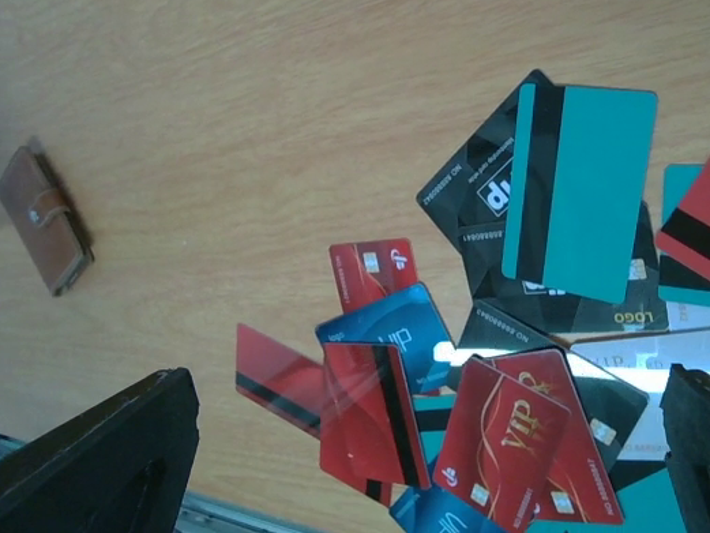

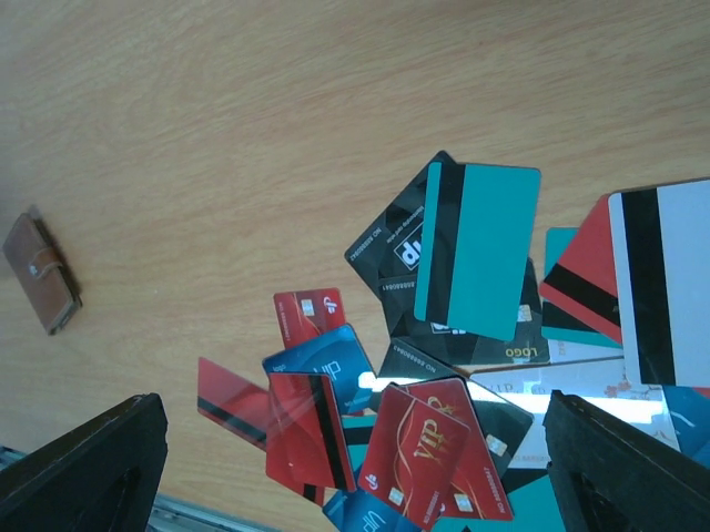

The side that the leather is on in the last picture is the left.
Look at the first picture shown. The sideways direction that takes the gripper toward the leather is left.
